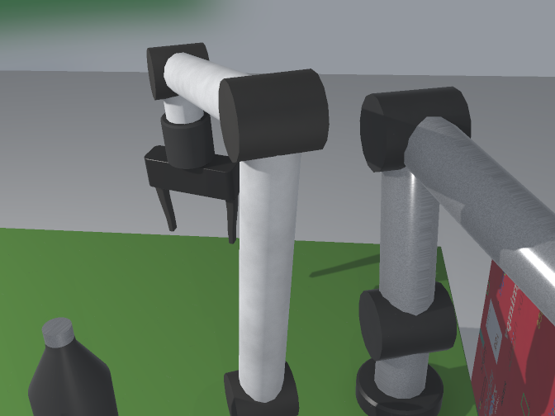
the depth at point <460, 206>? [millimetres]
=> 682 millimetres
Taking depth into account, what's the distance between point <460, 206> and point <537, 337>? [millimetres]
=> 478 millimetres
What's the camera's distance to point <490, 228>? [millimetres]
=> 645 millimetres
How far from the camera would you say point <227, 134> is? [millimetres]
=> 559 millimetres
